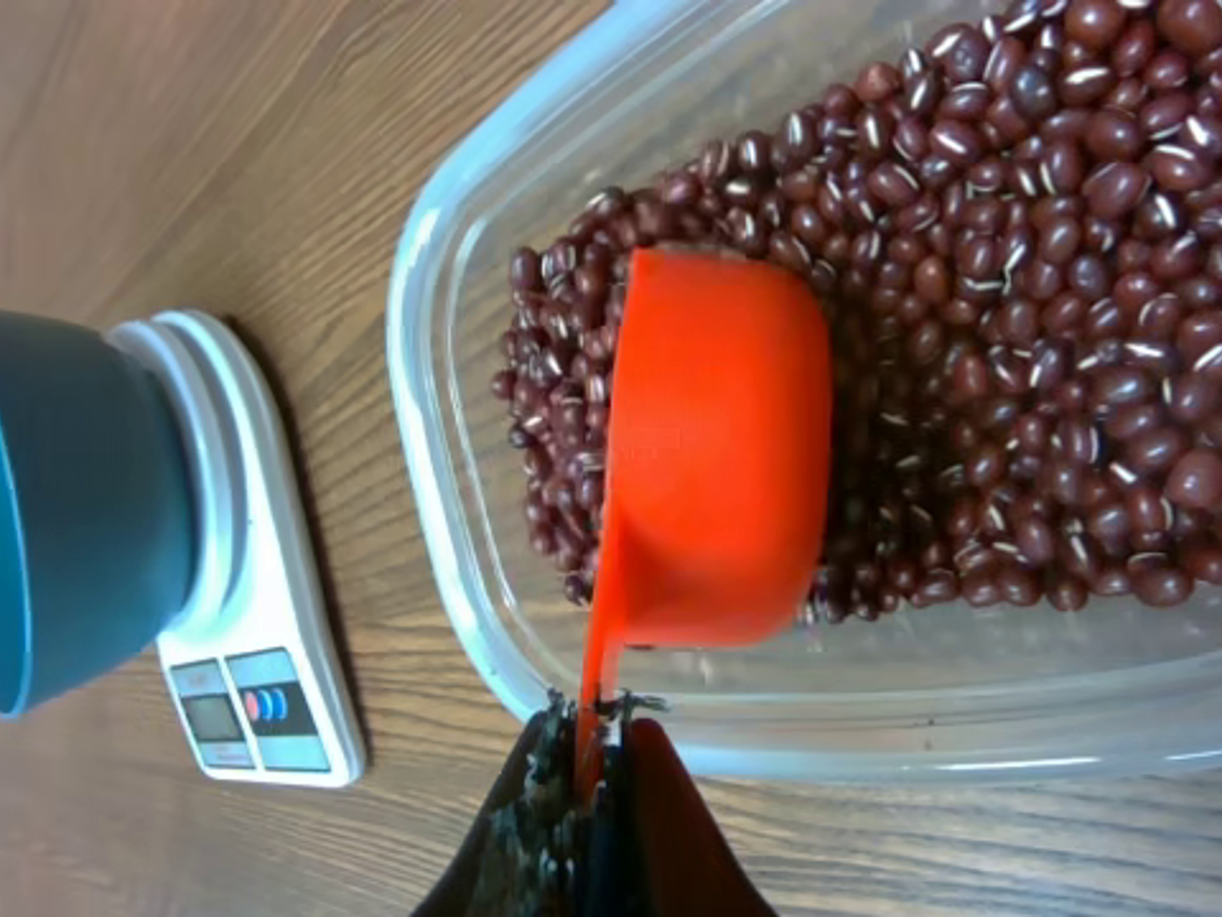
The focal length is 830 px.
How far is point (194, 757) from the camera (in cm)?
47.2
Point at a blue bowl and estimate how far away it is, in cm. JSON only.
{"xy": [44, 429], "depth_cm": 28.0}
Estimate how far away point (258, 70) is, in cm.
34.2
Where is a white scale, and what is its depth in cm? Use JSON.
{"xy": [248, 648], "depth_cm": 35.7}
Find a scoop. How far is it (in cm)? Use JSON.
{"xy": [721, 370], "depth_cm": 11.4}
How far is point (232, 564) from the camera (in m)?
0.34
